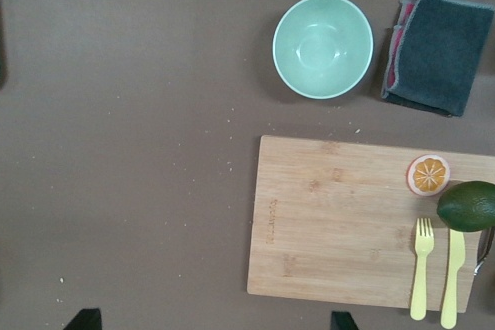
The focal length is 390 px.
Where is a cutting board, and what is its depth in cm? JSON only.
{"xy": [337, 210], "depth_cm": 54.2}
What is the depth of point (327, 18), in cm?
47.5
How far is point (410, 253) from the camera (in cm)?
55.1
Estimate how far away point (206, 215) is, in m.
0.567
